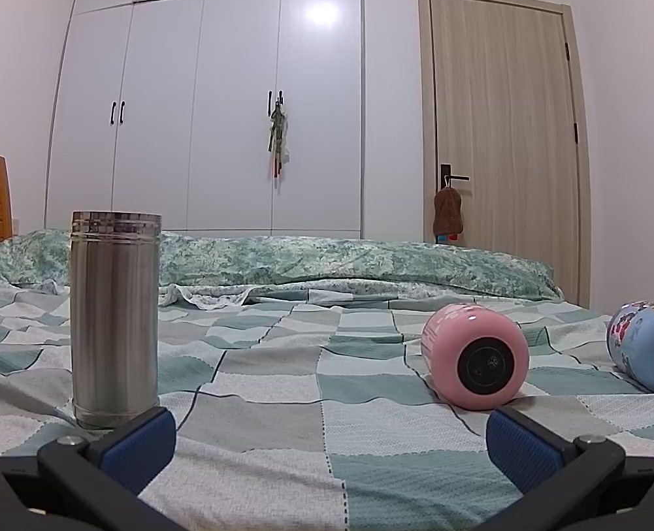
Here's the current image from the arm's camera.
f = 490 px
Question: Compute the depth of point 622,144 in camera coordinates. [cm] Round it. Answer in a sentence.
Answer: From where the picture was taken, point 622,144 is about 208 centimeters away.

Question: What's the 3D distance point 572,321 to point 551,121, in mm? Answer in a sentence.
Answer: The straight-line distance between point 572,321 and point 551,121 is 1974 millimeters.

